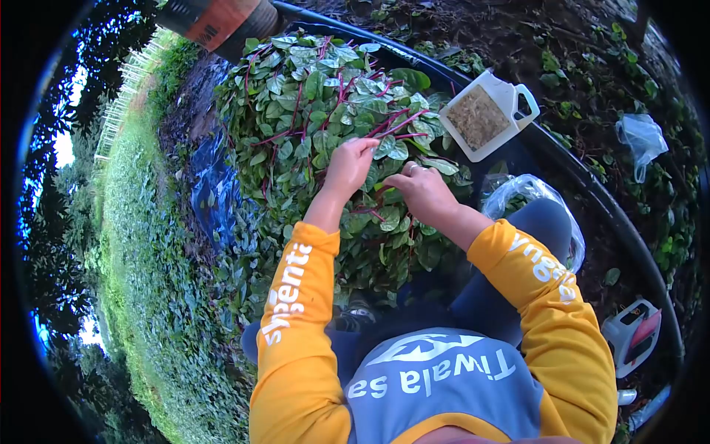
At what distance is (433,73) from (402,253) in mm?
638

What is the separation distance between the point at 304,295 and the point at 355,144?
0.267m

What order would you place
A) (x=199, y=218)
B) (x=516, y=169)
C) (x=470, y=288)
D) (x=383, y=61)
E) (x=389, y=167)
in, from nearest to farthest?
(x=470, y=288) < (x=389, y=167) < (x=516, y=169) < (x=383, y=61) < (x=199, y=218)

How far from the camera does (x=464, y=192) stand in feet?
2.228

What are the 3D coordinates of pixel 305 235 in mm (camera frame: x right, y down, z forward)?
(-95, 25, 340)

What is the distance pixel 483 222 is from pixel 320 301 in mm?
278

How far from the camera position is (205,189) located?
118.8cm

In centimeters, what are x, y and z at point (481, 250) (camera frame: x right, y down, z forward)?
(16.7, 4.5, 30.3)

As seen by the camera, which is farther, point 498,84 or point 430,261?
point 430,261

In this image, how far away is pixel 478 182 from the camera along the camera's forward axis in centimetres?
67.5

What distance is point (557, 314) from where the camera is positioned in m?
0.189

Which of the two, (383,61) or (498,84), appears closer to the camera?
(498,84)

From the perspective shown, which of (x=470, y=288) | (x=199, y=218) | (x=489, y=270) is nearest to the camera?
(x=489, y=270)

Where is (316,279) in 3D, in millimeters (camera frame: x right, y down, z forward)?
(-77, 91, 328)

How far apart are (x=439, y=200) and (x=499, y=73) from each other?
0.671 meters

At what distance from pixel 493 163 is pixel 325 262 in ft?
2.030

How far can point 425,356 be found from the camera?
25.5 centimetres

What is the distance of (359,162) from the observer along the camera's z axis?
15.24 inches

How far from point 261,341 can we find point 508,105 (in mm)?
764

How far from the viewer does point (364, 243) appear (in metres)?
0.669

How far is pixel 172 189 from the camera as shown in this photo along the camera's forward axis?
1.275 metres

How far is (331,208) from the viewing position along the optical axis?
1.194 feet

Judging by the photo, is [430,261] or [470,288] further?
[430,261]
